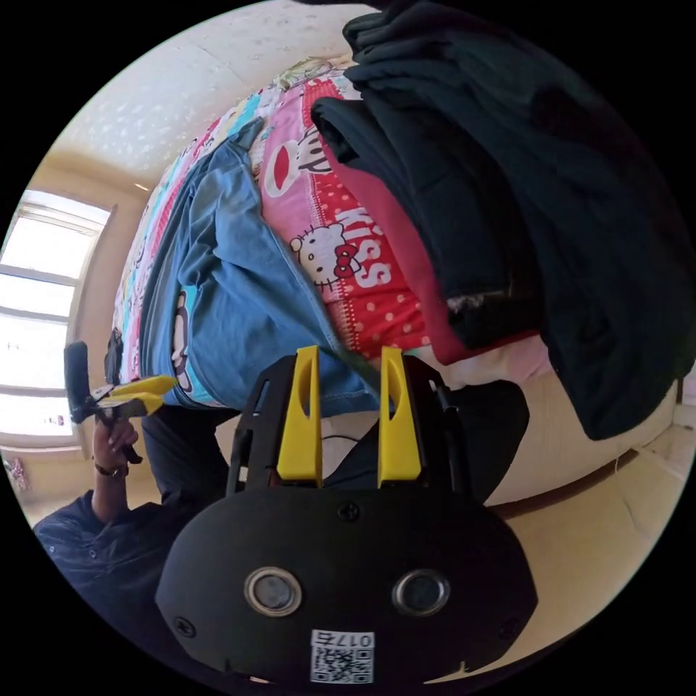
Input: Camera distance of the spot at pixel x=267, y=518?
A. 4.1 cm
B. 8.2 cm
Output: A. 4.1 cm
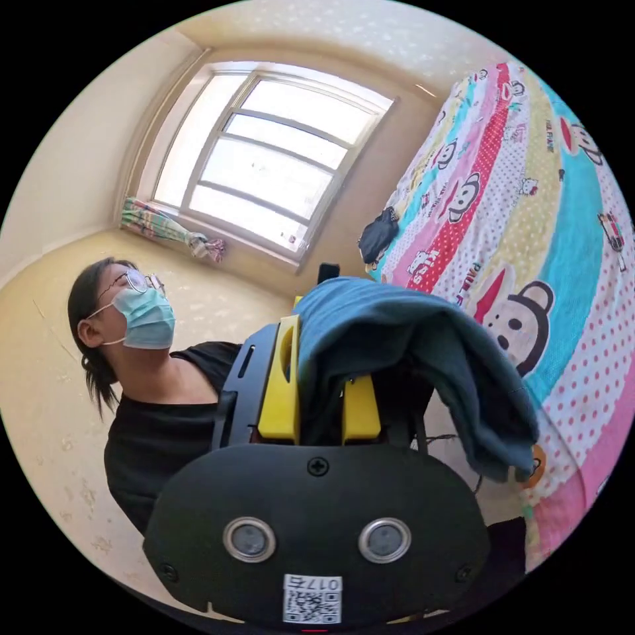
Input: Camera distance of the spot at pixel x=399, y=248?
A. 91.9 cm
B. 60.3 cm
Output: B. 60.3 cm
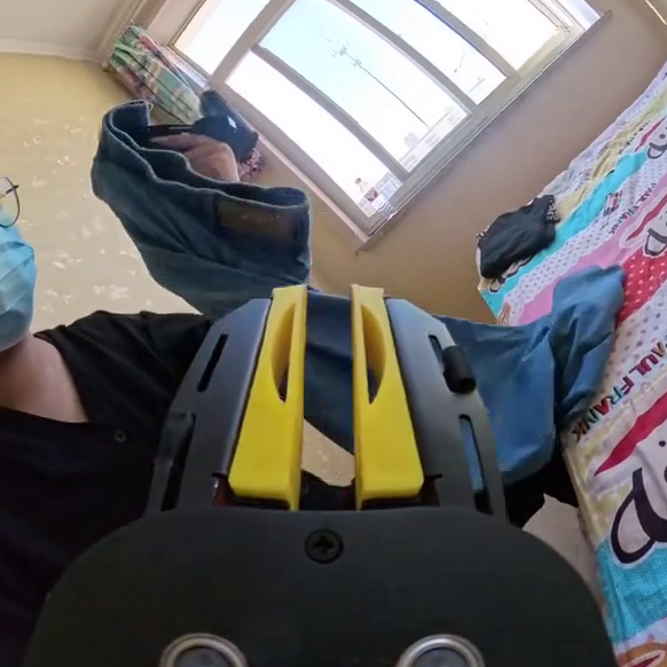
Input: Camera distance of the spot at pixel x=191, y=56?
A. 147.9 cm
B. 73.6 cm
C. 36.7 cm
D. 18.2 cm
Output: A. 147.9 cm
